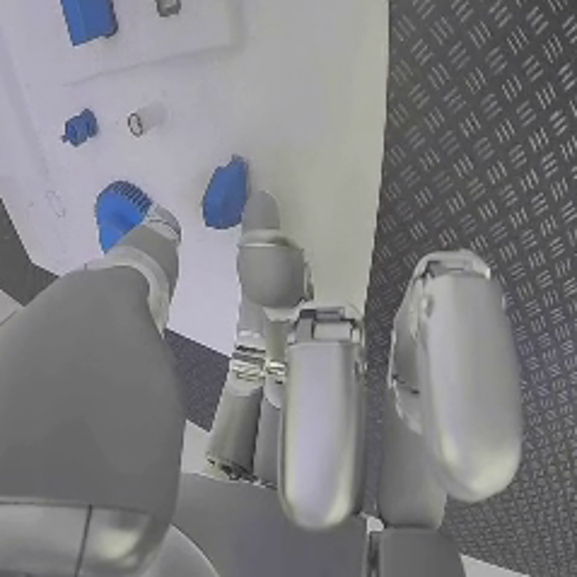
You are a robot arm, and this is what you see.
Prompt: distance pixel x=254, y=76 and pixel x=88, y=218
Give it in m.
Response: I'd say 0.172m.

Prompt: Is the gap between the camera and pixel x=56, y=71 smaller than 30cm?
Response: yes

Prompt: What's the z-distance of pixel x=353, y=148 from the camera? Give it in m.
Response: 0.119m or so.

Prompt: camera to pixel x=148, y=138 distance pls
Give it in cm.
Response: Approximately 15.0cm.

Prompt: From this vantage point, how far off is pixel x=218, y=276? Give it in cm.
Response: Around 18.9cm.

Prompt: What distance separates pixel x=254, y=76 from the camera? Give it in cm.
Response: That's 11.4cm.

